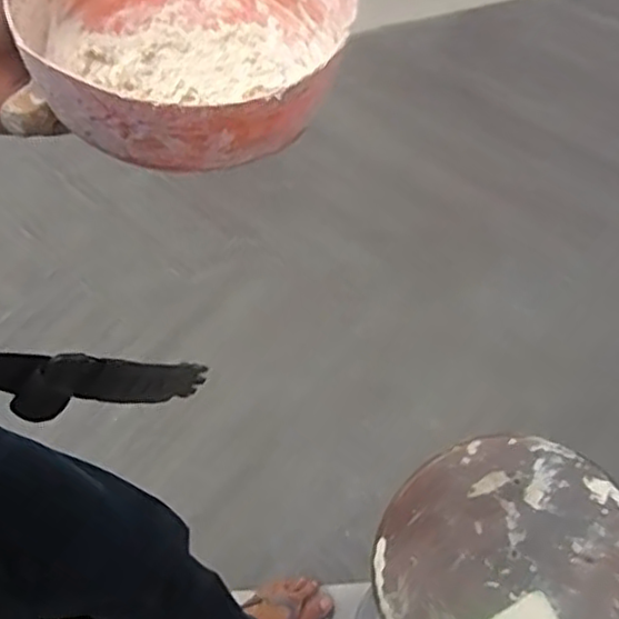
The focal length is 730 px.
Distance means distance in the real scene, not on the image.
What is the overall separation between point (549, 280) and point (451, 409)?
31.5cm

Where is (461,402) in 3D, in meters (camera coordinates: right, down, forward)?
(0.268, 0.165, 1.247)

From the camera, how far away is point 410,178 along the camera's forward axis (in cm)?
154.4

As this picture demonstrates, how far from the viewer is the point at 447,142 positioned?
1560mm

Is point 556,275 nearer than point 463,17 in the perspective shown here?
Yes

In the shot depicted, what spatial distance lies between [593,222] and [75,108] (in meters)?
1.148

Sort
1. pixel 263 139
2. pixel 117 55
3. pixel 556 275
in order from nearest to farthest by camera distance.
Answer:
pixel 263 139
pixel 117 55
pixel 556 275

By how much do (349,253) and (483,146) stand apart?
360 millimetres

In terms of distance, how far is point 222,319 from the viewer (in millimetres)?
1504

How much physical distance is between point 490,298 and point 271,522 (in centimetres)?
57.6

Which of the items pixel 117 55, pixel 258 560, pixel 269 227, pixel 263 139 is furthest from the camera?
pixel 269 227

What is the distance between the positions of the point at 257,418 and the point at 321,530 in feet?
0.850

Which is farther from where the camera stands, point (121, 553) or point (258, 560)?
point (258, 560)

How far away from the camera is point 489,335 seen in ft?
4.294

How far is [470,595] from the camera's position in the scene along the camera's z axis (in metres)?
0.656

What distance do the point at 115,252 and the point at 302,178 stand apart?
17.66 inches

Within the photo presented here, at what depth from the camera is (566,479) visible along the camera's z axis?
0.692m

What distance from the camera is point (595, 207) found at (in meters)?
1.391

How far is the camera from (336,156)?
62.71 inches

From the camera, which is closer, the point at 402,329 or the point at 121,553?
the point at 121,553

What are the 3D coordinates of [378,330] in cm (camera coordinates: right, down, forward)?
(13.3, 4.4, 137.7)

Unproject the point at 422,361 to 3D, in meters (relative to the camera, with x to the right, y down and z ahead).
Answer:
(0.209, 0.098, 1.316)

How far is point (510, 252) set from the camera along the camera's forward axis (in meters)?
1.393
